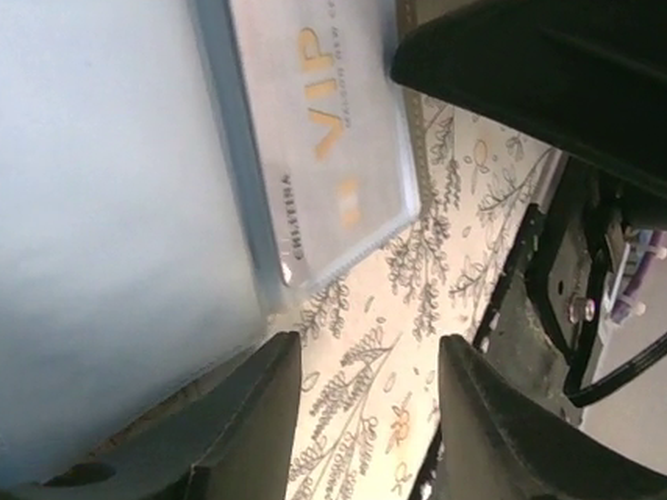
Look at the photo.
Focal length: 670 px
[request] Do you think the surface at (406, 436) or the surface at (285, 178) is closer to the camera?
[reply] the surface at (285, 178)
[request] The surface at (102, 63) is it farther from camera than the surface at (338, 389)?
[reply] nope
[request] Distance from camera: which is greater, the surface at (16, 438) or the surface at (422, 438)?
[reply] the surface at (422, 438)
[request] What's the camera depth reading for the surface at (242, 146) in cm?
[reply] 12.6 cm
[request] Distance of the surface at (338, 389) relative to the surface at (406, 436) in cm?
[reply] 4.2 cm
